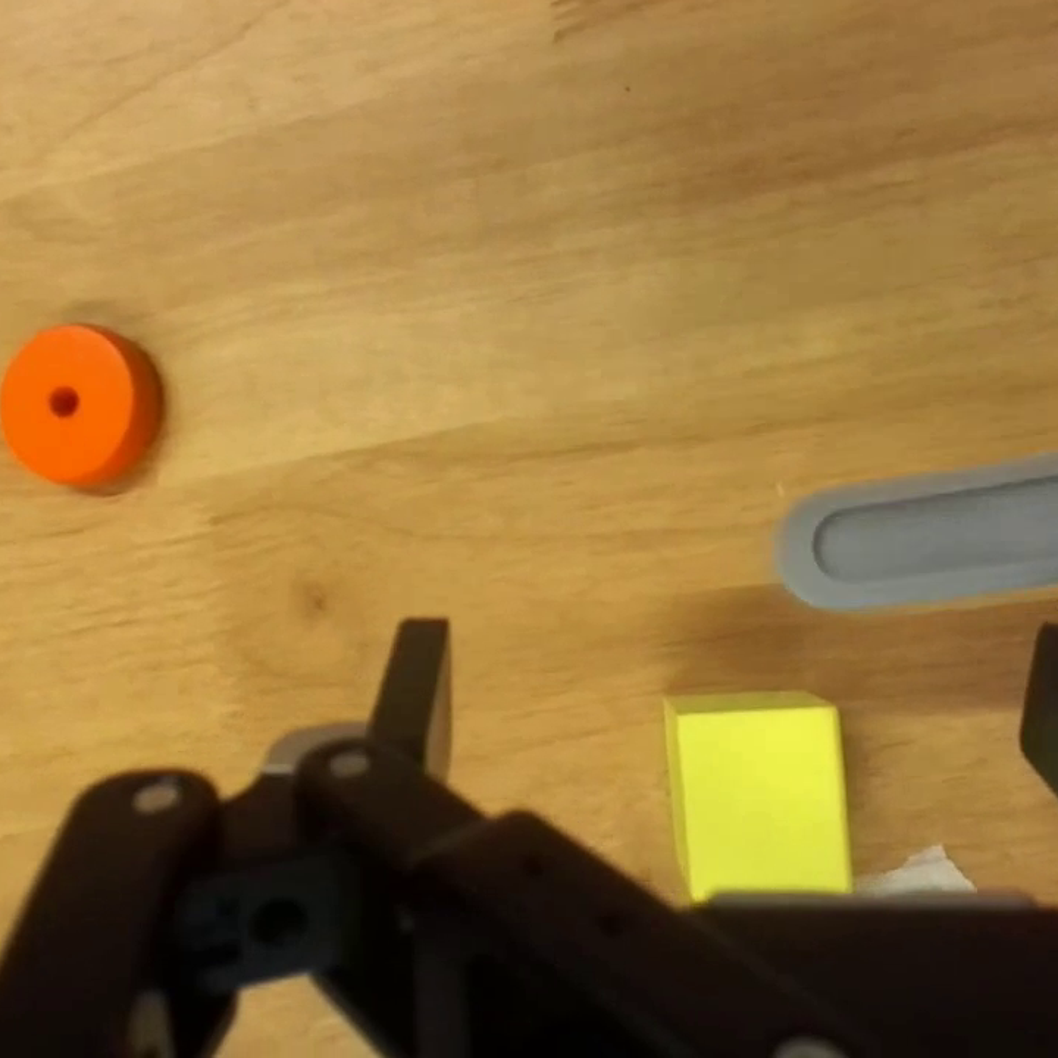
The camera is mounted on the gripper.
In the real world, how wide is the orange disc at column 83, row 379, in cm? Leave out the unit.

3.8

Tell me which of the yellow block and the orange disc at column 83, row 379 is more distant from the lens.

orange disc

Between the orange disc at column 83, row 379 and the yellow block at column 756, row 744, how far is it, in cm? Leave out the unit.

16.8

